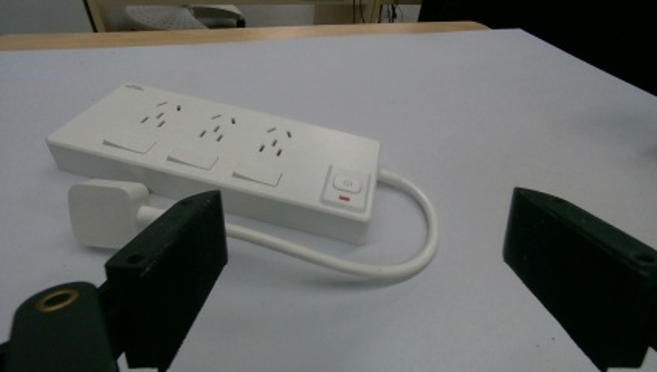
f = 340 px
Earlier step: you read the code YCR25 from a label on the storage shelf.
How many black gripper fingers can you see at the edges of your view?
Two

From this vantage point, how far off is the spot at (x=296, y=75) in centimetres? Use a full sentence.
The spot at (x=296, y=75) has a depth from the camera of 37.3 cm.

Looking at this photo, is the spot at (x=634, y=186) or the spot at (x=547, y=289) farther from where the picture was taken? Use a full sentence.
Of the spot at (x=634, y=186) and the spot at (x=547, y=289), the one farther from the camera is the spot at (x=634, y=186).

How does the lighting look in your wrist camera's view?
The lighting is rather dim, with a cool tint on the table.

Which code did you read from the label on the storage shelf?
The code on the storage shelf label was YCR25.

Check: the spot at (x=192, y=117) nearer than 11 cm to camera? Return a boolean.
false

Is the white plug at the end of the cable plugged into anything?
No, it's unplugged

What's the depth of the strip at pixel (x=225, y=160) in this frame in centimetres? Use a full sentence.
The distance between the lens and the strip at pixel (x=225, y=160) is 22.2 cm.

